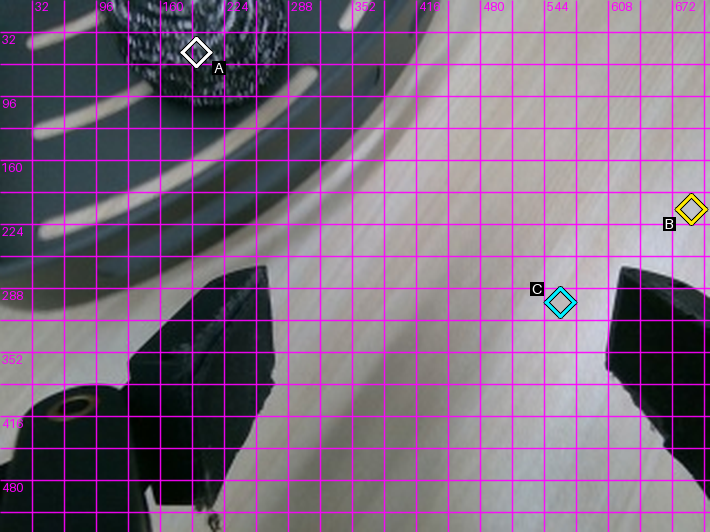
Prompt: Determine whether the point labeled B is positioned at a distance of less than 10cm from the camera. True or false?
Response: false

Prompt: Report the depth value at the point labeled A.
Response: 15.8cm

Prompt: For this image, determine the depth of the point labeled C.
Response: 16.7cm

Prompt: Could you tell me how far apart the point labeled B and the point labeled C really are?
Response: 6.7cm

